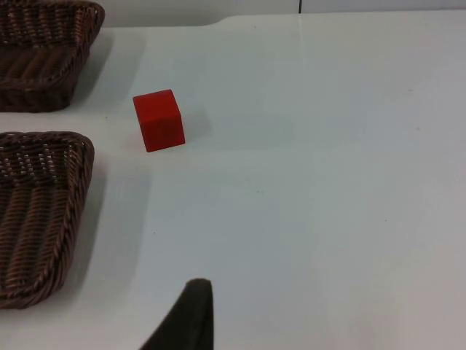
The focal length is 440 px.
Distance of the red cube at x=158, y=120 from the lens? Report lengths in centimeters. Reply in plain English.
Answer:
From the viewpoint of this photo, the red cube at x=158, y=120 is 51.1 centimeters away.
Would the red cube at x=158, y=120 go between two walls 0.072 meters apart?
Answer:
yes
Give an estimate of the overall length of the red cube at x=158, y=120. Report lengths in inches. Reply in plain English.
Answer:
Based on the photo, the length of the red cube at x=158, y=120 is estimated at 2.7 inches.
